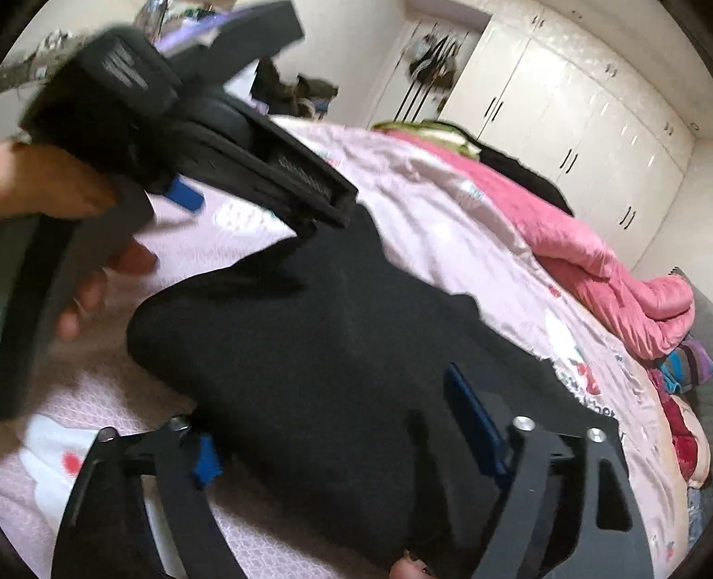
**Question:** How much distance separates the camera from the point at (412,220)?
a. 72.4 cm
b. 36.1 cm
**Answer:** b. 36.1 cm

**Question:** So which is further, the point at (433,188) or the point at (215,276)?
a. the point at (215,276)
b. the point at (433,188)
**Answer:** b. the point at (433,188)

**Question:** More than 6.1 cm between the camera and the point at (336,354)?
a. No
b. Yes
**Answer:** b. Yes

